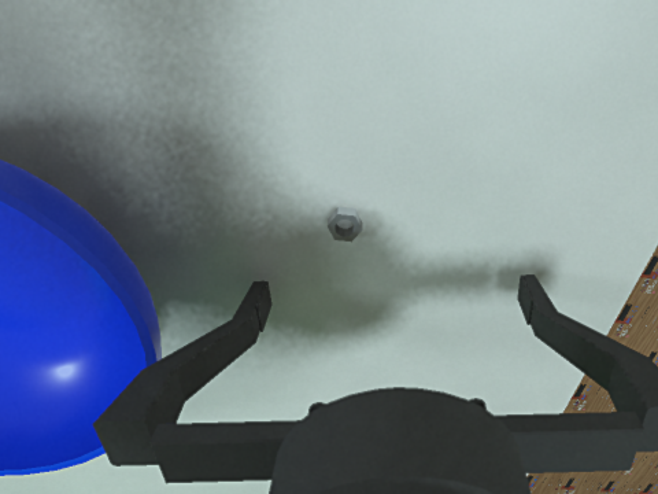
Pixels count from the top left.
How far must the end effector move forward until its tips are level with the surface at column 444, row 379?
0.6 cm.
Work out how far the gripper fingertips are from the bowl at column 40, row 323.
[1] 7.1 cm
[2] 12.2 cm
2
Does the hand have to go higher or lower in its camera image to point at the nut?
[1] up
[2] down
1
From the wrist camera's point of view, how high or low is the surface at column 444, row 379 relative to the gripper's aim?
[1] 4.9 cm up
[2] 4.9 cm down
2
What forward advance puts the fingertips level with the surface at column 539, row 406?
0.9 cm.
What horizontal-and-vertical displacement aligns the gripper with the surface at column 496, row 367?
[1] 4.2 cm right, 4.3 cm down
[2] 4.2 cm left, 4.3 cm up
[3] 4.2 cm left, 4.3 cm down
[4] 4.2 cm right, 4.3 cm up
1
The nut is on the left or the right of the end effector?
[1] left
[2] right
1
